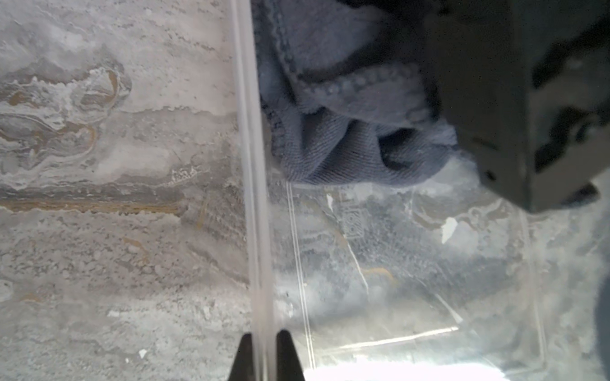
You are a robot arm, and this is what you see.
Between pixel (x=506, y=332) and pixel (x=223, y=215), what's closest to the camera? Use a full sentence.
Answer:
Looking at pixel (x=506, y=332) and pixel (x=223, y=215), what sits nearer the lens is pixel (x=223, y=215).
I want to know how far pixel (x=149, y=97) is from the camera. Use a full sentence.
Answer:
The distance from the camera to pixel (x=149, y=97) is 137 mm.
Straight-line distance, pixel (x=140, y=134) to pixel (x=149, y=97)? Use a full sentence.
Answer:
Measured in 3D, the distance from pixel (x=140, y=134) to pixel (x=149, y=97) is 17 mm.
So how far away from us is pixel (x=328, y=372) in this picture? Use a full sentence.
Answer:
From the viewpoint of this photo, pixel (x=328, y=372) is 153 mm away.
Please tell me the depth of pixel (x=177, y=110) as seen from the camera. Use a full sentence.
Answer:
From where the picture was taken, pixel (x=177, y=110) is about 139 mm away.
What's the distance between pixel (x=506, y=332) and pixel (x=177, y=110)? Use a full sentence.
Answer:
A straight line from pixel (x=506, y=332) to pixel (x=177, y=110) would be 195 mm long.
What distance is pixel (x=140, y=134) from the camera at? Use a full sentence.
Answer:
The range from the camera to pixel (x=140, y=134) is 136 mm.
